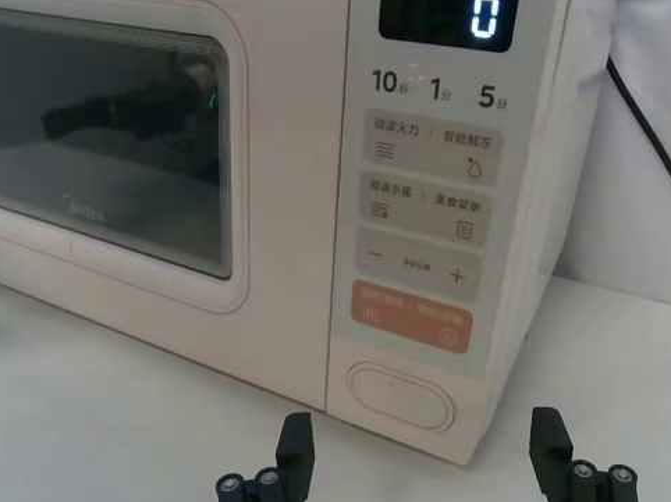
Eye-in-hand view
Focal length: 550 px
| the orange key longest visible dimension | 58 millimetres. |
| the orange key camera range | 250 millimetres. |
